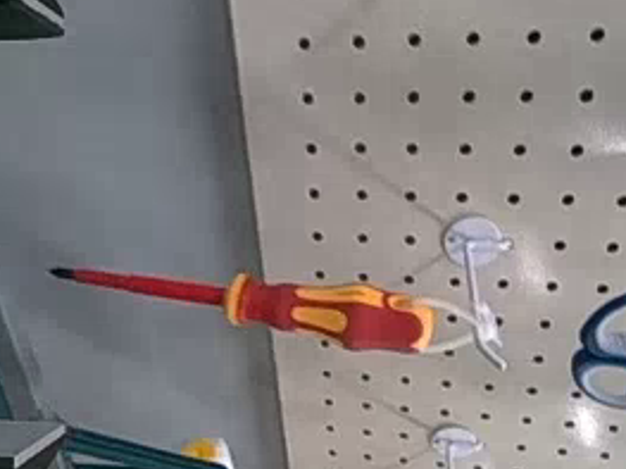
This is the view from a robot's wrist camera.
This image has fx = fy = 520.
Going by depth from the camera, is the red screwdriver at (298,310) the nearer one relative to the spot at pixel (144,8)?
1) No
2) Yes
2)
Going by depth from the camera, is the spot at pixel (570,210) the nearer one relative to the spot at pixel (13,51)?
1) No
2) Yes
2)
Going by depth from the camera, is the spot at pixel (560,77) the nearer one relative to the spot at pixel (55,89)?
1) No
2) Yes
2)
Estimate how far from the lens the spot at pixel (334,72) is.
1) 16 centimeters
2) 28 centimeters
3) 9 centimeters
2)
How far apart, point to point, are the spot at pixel (13,51) and the red screwdriver at (298,310)?
1) 190 centimeters
2) 99 centimeters
3) 27 centimeters
4) 51 centimeters
3)
The spot at pixel (334,72) from the spot at pixel (144,8), distance?
1) 13 centimeters
2) 25 centimeters
1)
